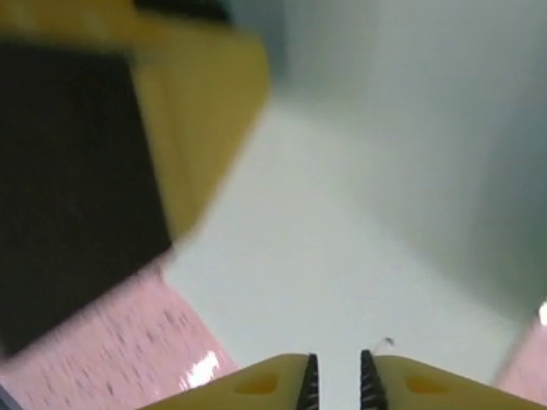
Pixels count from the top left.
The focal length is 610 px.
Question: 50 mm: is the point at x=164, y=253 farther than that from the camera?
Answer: yes

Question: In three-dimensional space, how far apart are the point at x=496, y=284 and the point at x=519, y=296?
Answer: 5 mm

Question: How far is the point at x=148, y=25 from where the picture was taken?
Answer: 105 mm

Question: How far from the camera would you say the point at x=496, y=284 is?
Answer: 109 mm

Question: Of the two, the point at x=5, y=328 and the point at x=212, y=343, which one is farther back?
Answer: the point at x=212, y=343

